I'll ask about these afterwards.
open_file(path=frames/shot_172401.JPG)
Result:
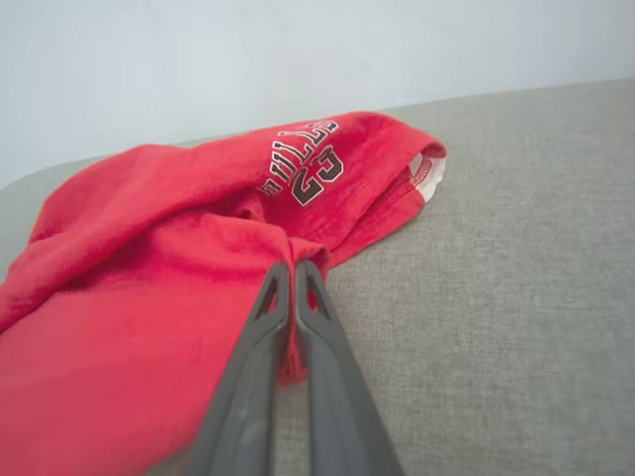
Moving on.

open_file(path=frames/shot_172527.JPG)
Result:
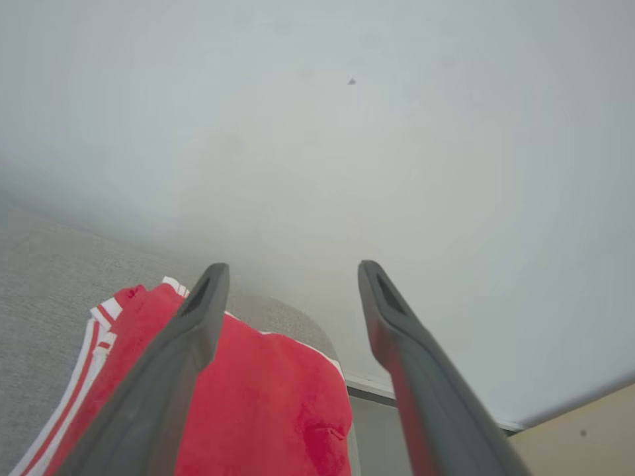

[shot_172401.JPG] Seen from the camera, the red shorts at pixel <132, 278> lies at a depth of 155mm.
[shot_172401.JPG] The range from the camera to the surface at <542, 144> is 221mm.
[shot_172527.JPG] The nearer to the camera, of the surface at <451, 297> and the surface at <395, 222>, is the surface at <395, 222>.
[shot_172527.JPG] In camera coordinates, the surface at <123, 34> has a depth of 302mm.
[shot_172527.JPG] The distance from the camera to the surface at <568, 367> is 630mm.
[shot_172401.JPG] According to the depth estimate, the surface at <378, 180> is 182mm from the camera.
